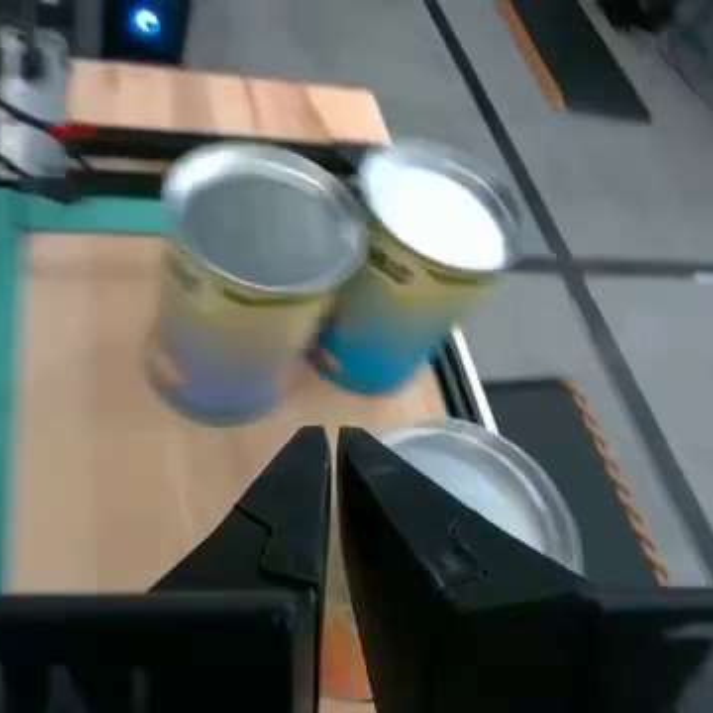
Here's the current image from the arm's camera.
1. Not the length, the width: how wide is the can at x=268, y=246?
6.0 centimetres.
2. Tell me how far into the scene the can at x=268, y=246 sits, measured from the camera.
21.3 centimetres.
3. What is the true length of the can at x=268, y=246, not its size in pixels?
11.4 centimetres.
